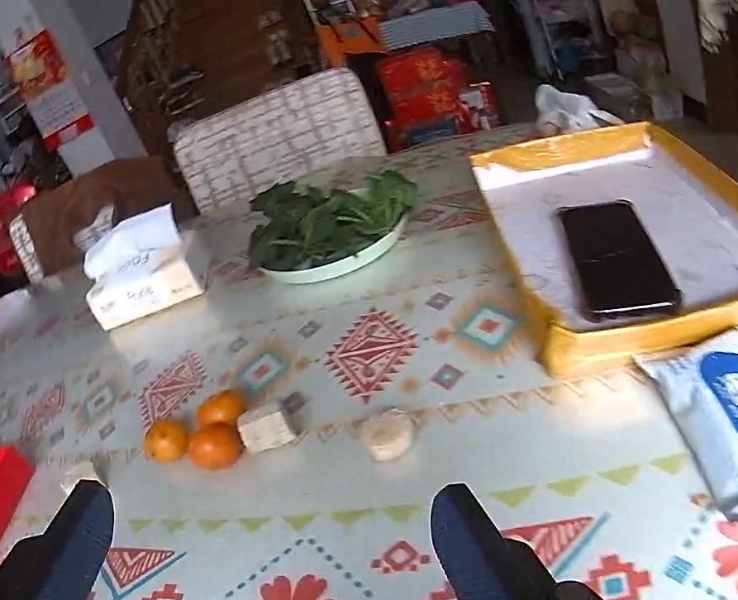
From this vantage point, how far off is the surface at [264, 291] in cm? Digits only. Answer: 52.0
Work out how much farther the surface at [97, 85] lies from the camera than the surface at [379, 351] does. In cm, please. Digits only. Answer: 205.5
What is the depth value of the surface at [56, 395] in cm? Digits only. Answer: 47.9
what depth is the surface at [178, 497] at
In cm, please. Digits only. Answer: 31.3
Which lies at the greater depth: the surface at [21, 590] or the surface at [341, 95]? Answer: surface at [341, 95]
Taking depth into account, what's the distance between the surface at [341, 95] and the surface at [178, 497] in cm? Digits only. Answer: 85.1
